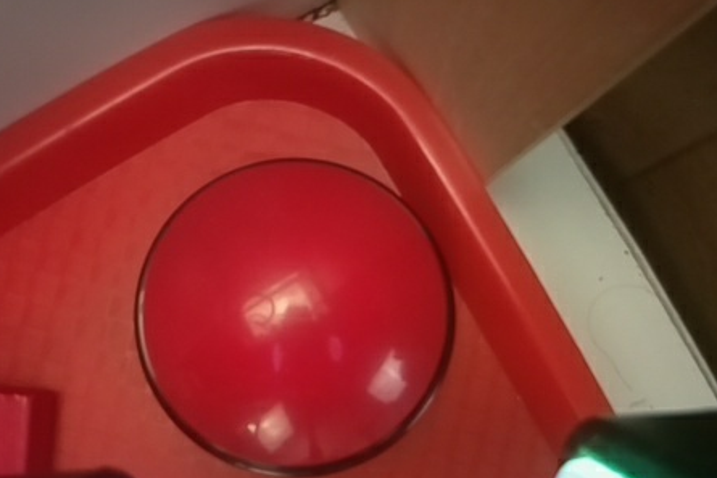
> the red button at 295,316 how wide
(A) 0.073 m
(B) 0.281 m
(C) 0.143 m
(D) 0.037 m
A
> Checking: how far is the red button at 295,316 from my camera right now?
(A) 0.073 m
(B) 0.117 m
B
